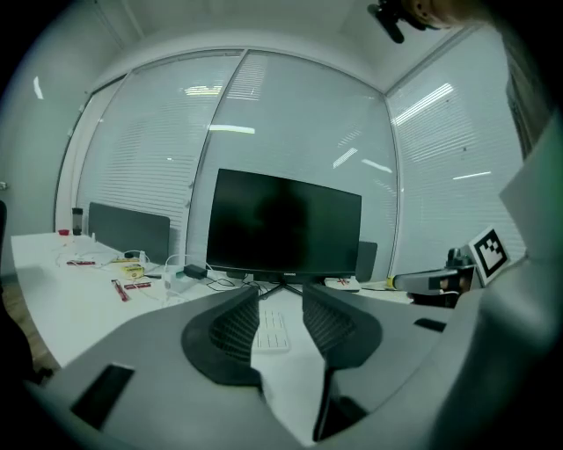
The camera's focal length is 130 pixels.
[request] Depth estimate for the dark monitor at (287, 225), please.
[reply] Around 47.8 cm
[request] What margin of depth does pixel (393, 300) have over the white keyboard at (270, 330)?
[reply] Around 19.1 cm
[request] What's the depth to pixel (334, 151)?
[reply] Around 68.2 cm
